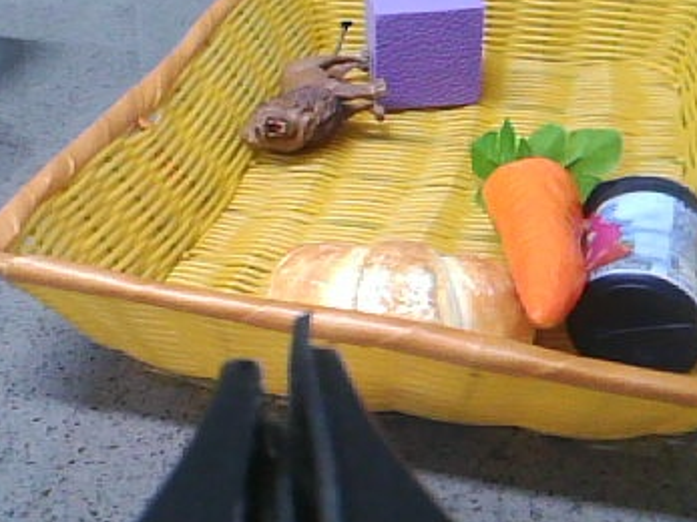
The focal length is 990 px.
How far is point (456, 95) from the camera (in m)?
0.564
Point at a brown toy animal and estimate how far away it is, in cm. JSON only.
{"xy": [302, 105], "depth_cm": 51.6}
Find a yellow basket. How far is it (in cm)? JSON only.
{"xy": [131, 135], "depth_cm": 45.7}
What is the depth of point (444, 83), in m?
0.559
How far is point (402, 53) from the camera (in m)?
0.547
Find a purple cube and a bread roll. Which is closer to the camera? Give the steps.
Purple cube: at (422, 39), depth: about 54.3 cm
Bread roll: at (398, 284), depth: about 33.1 cm
Compare the depths: 33.1 < 54.3
Closer: bread roll
